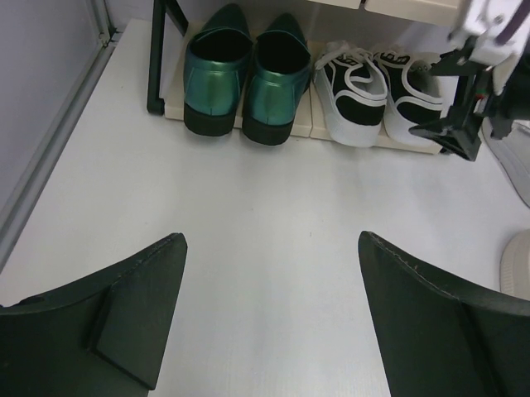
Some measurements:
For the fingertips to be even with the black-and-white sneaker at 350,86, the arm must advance thirty-three centimetres.
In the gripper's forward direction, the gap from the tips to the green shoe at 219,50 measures thirty-six centimetres.
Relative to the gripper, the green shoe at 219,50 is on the left.
